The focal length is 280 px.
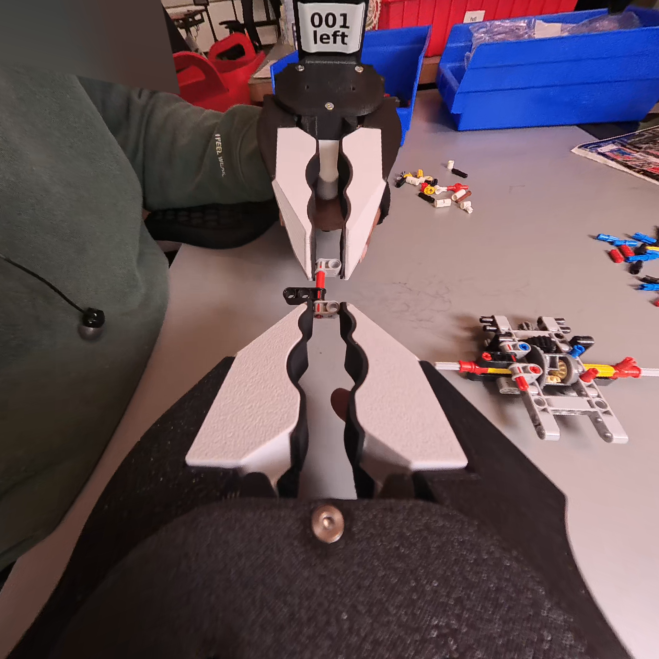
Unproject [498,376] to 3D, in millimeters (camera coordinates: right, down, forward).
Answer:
(108, 30, 176)

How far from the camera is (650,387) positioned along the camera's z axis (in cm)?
17.4

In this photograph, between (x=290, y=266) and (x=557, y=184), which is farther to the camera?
(x=557, y=184)

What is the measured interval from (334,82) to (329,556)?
245 millimetres

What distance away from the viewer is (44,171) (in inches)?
6.97

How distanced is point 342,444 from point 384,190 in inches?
6.84

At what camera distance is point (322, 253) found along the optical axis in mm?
285

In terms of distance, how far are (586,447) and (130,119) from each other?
1.523 feet

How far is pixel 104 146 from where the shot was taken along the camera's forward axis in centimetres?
22.4

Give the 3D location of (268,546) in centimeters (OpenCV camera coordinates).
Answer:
(-1.0, 3.7, 4.7)

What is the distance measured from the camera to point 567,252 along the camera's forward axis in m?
0.256

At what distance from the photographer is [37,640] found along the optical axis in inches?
1.58

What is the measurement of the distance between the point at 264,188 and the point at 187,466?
11.82 inches

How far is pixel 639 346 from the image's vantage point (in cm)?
19.1

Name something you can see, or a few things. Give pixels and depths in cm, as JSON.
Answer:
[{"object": "grey connector", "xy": [329, 266], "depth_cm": 15.4}, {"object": "grey table", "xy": [464, 278], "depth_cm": 24.7}]

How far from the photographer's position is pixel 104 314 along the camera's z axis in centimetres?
19.2

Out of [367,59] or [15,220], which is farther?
[367,59]

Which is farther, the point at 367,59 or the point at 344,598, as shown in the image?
the point at 367,59
